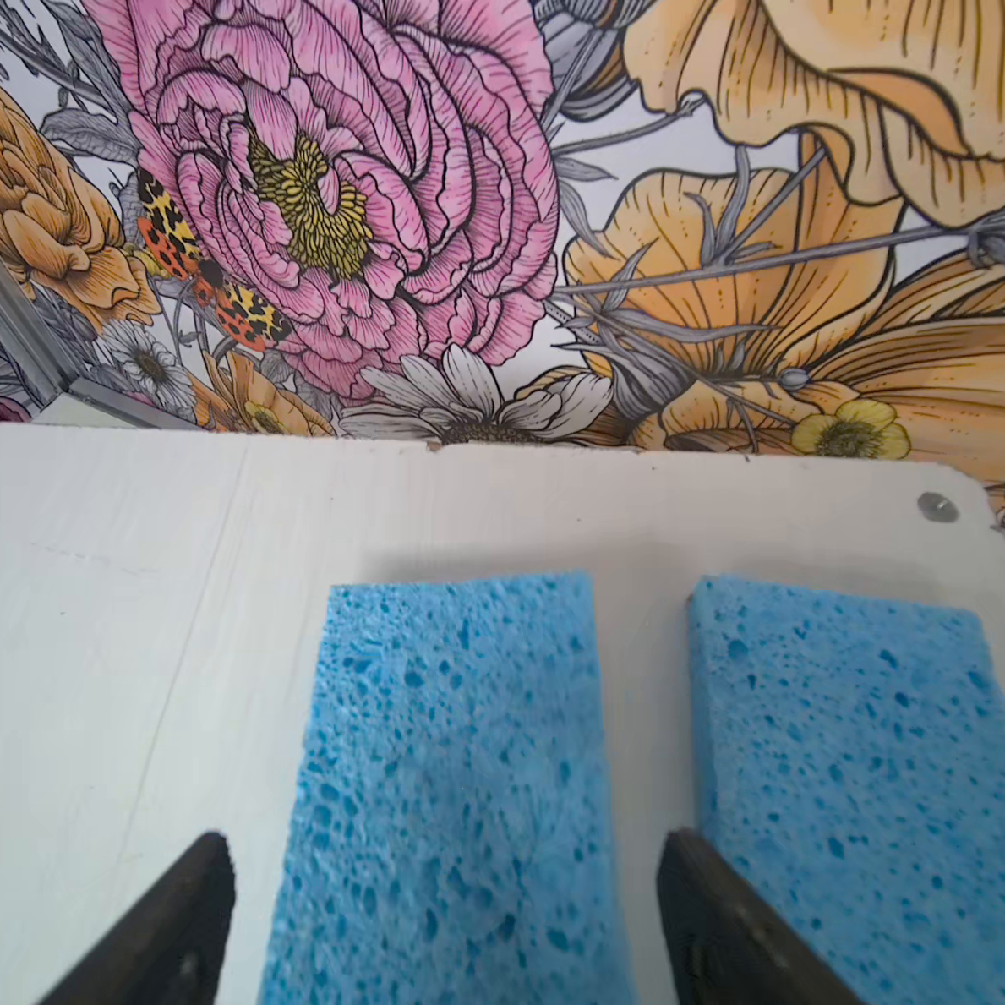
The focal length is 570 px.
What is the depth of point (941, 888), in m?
0.127
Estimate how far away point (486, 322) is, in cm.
39.9
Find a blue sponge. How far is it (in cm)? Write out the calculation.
Location: (448, 871)
Endpoints: (296, 801), (608, 793)
Size in pixels = √((608 - 296)² + (801 - 793)²) = 312 px
True size ≈ 7.5 cm
Distance from the camera = focal length × true size / size in pixels = 570 × 7.5 / 312 = 13.7 cm
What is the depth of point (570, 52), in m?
0.268
